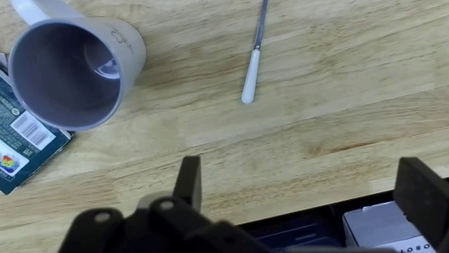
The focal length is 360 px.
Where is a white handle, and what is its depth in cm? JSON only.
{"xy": [251, 75], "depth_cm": 39.5}
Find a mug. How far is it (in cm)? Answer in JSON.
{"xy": [79, 54], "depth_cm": 37.2}
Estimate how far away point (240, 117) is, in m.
0.419
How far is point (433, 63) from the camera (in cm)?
40.2
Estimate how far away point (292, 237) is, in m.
0.764
